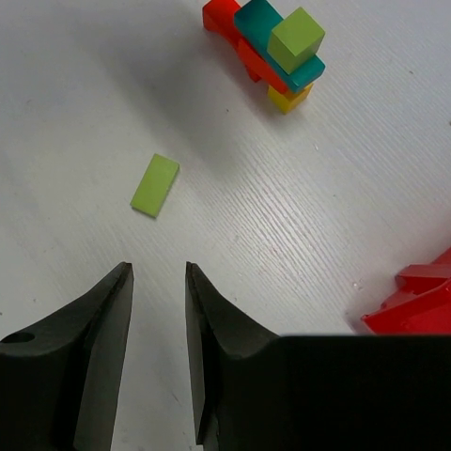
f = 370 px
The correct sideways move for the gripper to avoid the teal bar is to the left.
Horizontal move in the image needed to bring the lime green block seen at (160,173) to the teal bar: right.
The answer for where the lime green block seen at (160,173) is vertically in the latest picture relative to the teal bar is down.
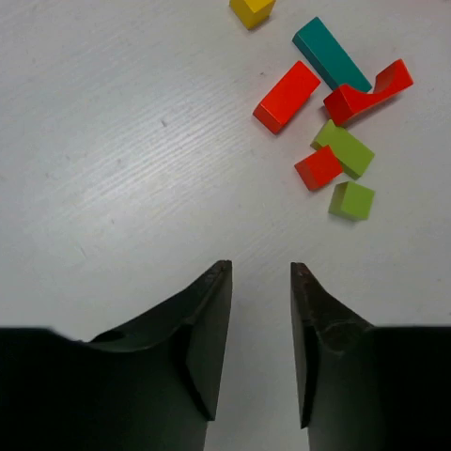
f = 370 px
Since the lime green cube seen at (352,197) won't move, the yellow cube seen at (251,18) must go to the right in the image to meet it.
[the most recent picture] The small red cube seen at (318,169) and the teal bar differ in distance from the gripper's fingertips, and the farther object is the teal bar.
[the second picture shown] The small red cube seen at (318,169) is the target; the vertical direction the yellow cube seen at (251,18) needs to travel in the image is down.
